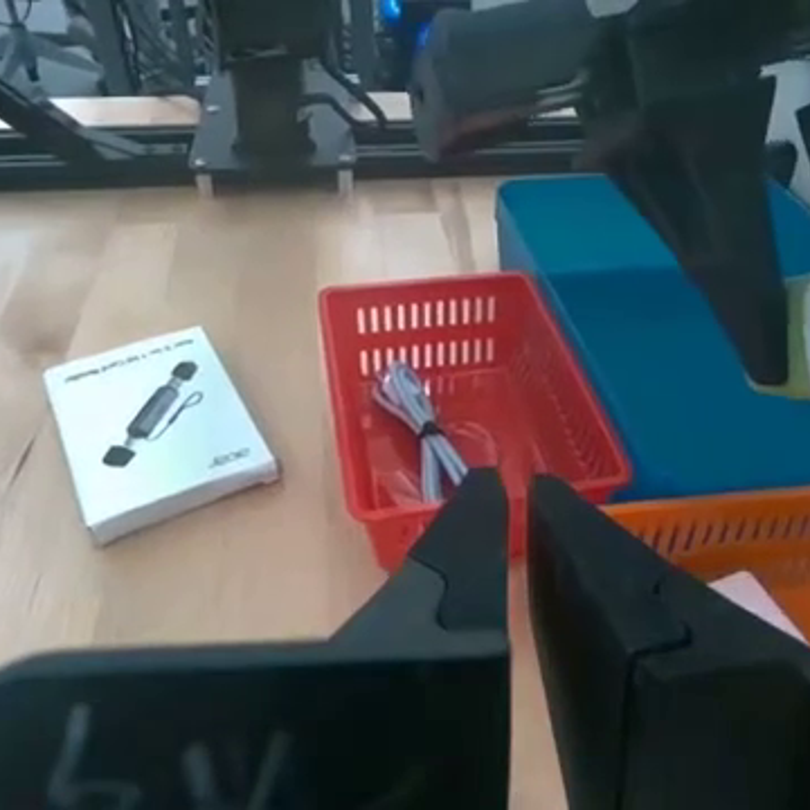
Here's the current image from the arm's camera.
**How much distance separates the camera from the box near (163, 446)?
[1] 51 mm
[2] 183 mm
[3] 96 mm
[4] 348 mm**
4

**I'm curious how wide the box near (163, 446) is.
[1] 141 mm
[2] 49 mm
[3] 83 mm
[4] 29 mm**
3

